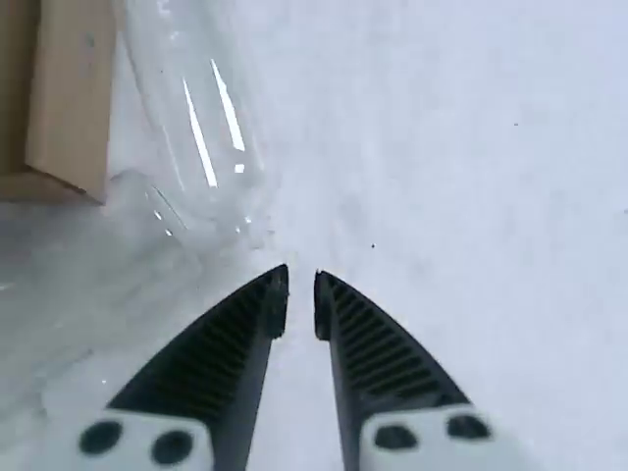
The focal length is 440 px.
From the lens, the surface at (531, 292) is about 8 inches away.
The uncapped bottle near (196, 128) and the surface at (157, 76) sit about 1 inch from each other.
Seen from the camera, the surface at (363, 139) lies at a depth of 8 inches.
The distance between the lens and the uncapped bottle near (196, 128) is 8 inches.
